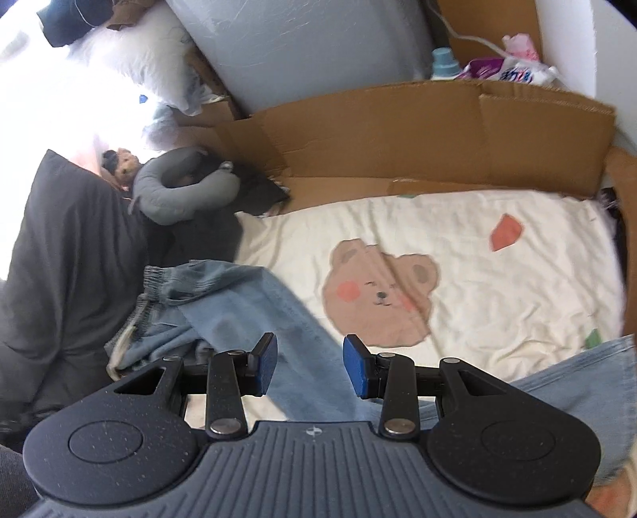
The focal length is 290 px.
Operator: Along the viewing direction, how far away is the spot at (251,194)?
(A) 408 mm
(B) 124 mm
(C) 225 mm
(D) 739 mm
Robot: D
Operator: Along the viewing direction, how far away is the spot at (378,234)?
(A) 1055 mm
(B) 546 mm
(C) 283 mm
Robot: B
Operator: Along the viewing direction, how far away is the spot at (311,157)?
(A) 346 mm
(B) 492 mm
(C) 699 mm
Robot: C
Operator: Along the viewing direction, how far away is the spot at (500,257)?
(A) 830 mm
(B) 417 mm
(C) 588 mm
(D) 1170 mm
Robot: B
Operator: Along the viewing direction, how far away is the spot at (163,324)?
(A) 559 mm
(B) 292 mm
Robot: A
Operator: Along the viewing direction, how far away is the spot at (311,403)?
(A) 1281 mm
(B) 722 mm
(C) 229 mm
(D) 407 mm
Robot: D
